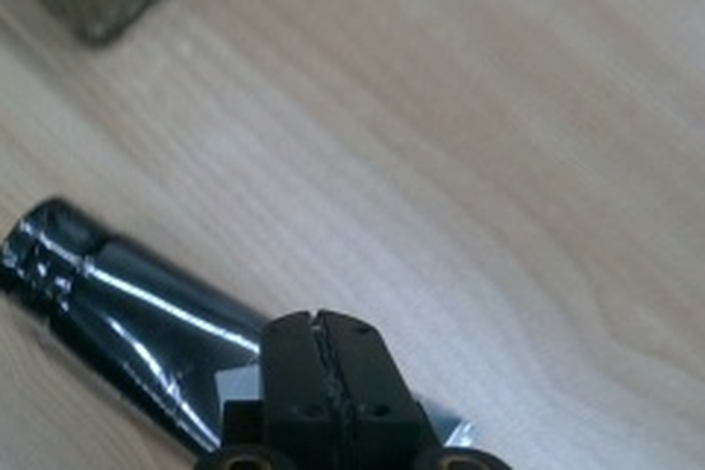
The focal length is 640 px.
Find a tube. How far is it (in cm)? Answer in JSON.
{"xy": [124, 321], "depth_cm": 17.9}
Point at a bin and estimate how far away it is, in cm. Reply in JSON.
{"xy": [92, 7], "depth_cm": 22.2}
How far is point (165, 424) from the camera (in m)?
0.186
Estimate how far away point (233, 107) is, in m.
0.227
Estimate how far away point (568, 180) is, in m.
0.213
